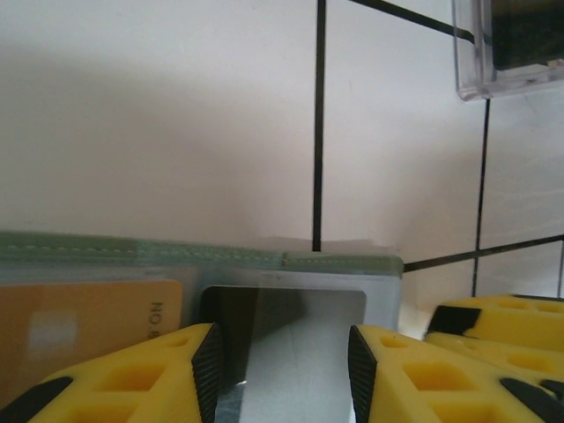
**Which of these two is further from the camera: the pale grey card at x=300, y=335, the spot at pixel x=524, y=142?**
The spot at pixel x=524, y=142

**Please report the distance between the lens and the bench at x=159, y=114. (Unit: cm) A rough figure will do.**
9 centimeters

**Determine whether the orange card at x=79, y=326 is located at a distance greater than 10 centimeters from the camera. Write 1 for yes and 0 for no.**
0

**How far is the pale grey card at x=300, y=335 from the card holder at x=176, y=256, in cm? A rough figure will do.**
5 centimeters

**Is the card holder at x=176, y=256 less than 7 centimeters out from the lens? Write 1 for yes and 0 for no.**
0

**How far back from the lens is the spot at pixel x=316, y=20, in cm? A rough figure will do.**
11 centimeters

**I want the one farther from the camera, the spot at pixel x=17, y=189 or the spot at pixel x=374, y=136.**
The spot at pixel x=374, y=136

